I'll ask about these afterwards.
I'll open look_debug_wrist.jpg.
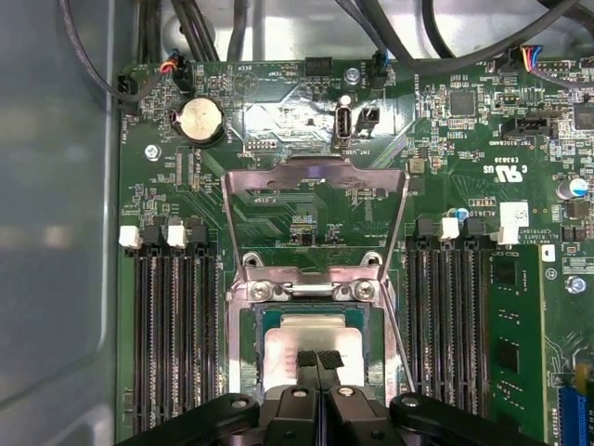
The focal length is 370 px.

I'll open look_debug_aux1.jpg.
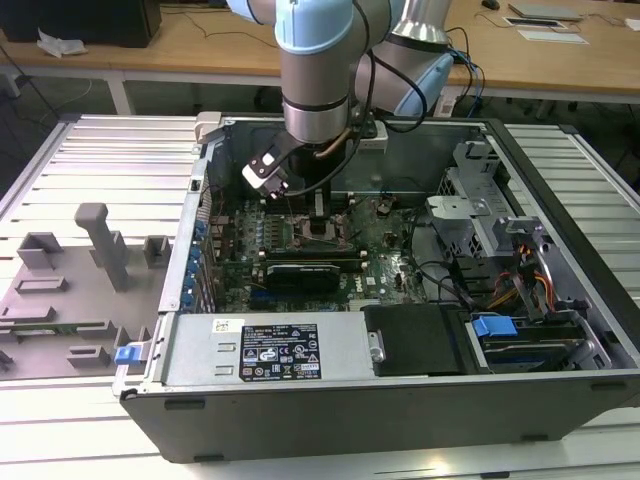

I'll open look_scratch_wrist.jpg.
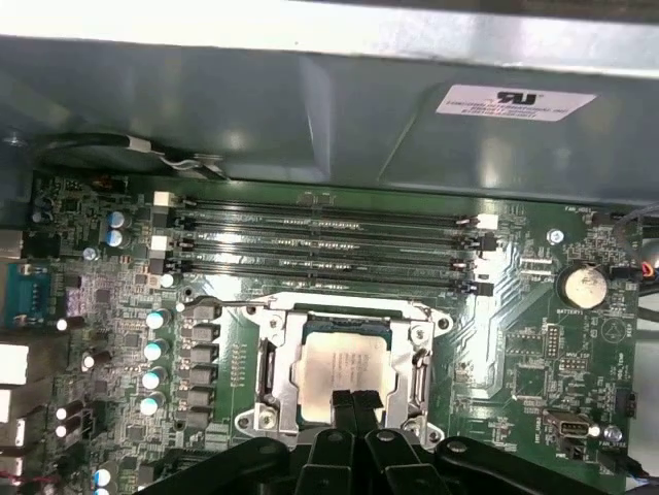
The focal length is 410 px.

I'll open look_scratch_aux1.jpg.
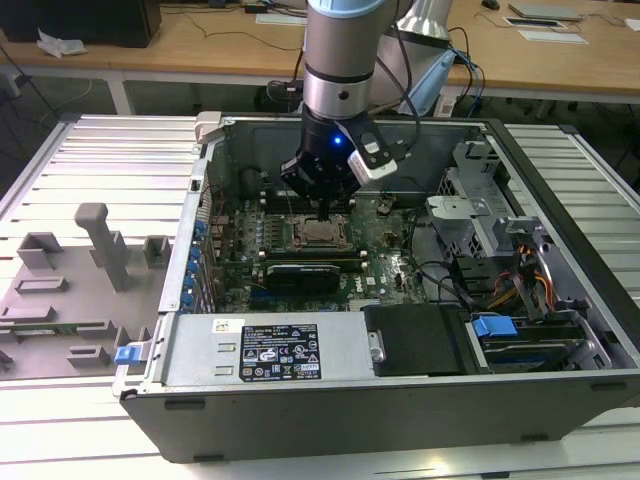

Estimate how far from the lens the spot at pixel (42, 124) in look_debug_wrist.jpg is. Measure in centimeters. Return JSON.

{"estimate_cm": 12.6}

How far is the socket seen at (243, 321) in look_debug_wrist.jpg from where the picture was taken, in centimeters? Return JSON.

{"estimate_cm": 16.6}

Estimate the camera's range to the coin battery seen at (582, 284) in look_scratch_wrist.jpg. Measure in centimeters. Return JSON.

{"estimate_cm": 19.4}

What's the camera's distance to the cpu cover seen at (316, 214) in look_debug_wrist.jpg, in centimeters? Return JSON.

{"estimate_cm": 17.1}

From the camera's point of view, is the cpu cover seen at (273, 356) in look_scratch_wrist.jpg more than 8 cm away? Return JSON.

{"estimate": true}

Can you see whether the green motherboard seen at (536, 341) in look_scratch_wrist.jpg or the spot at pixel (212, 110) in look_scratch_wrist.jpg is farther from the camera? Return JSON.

{"estimate": "green motherboard seen at (536, 341) in look_scratch_wrist.jpg"}

